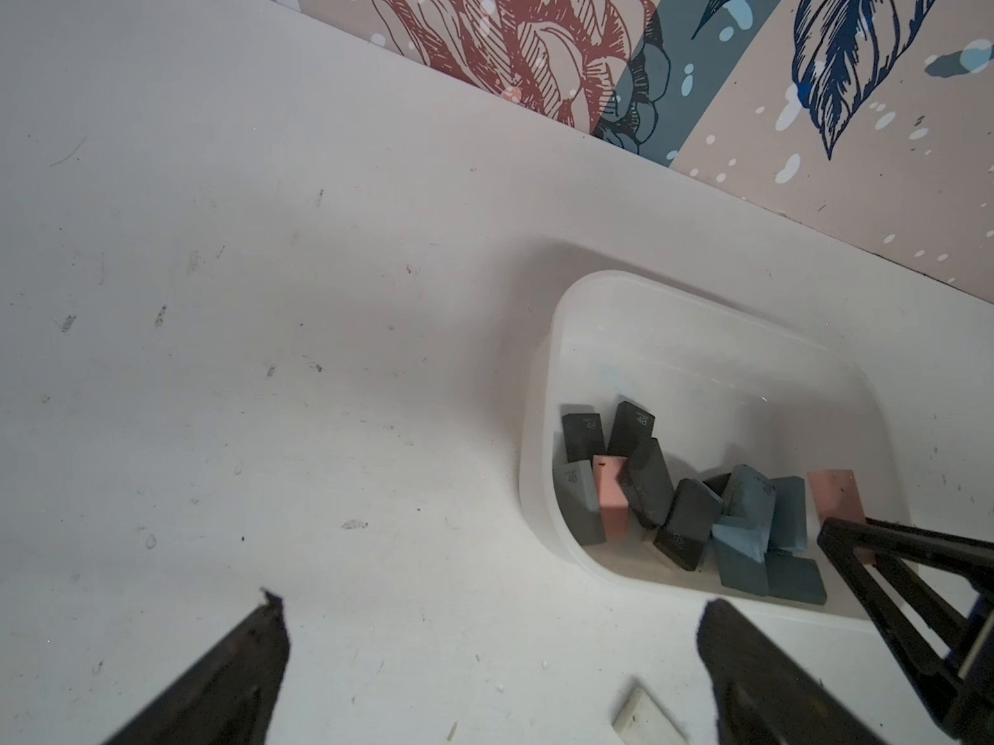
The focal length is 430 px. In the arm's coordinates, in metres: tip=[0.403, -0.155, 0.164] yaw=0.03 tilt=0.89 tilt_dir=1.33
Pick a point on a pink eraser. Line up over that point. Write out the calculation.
Pink eraser: at (607, 466)
Where the gripper would land: (396, 583)
Error right in the picture ≈ 0.116 m
Error up in the picture ≈ 0.060 m
Picture right, in the arm's axes = (cos(yaw), sin(yaw)) = (cos(0.03), sin(0.03)) = (1.000, 0.030)
Picture up, in the arm's axes = (-sin(yaw), cos(yaw)) = (-0.030, 1.000)
Move = error right × picture right + error up × picture up = 0.116 × (1.000, 0.030) + 0.060 × (-0.030, 1.000) = (0.114, 0.063) m
Target = tip + move = (0.403, -0.155) + (0.114, 0.063) = (0.517, -0.092) m
Length of the move = √(0.114² + 0.063²) = 0.130 m
Lined up before moving (within 0.02 m)? 0.130 ≥ 0.02, so no
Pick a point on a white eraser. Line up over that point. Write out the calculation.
White eraser: at (646, 730)
Where the gripper would land: (396, 583)
Error right in the picture ≈ 0.137 m
Error up in the picture ≈ -0.070 m
Picture right, in the arm's axes = (cos(yaw), sin(yaw)) = (cos(0.03), sin(0.03)) = (1.000, 0.030)
Picture up, in the arm's axes = (-sin(yaw), cos(yaw)) = (-0.030, 1.000)
Move = error right × picture right + error up × picture up = 0.137 × (1.000, 0.030) + (-0.070) × (-0.030, 1.000) = (0.139, -0.066) m
Target = tip + move = (0.403, -0.155) + (0.139, -0.066) = (0.542, -0.221) m
Length of the move = √(0.139² + (-0.066)²) = 0.154 m
Lined up before moving (within 0.02 m)? 0.154 ≥ 0.02, so no
